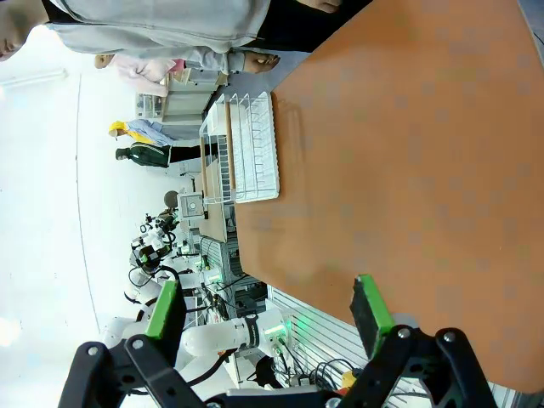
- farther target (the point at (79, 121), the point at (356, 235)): The point at (79, 121).
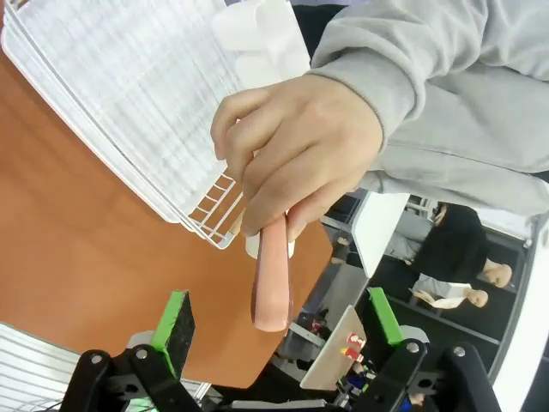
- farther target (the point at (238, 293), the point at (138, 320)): The point at (238, 293).
